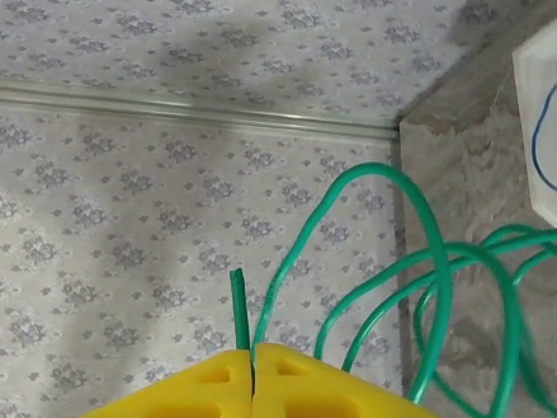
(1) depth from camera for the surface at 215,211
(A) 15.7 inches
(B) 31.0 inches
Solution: (B) 31.0 inches
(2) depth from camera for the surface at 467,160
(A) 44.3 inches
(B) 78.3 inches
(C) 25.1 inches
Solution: (C) 25.1 inches
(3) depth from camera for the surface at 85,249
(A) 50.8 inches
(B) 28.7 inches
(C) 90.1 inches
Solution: (B) 28.7 inches
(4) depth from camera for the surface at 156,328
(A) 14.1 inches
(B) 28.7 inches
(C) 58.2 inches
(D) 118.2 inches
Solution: (B) 28.7 inches
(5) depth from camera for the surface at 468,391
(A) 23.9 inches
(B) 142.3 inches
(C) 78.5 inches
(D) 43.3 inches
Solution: (A) 23.9 inches
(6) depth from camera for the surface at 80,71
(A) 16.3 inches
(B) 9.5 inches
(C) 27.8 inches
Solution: (C) 27.8 inches
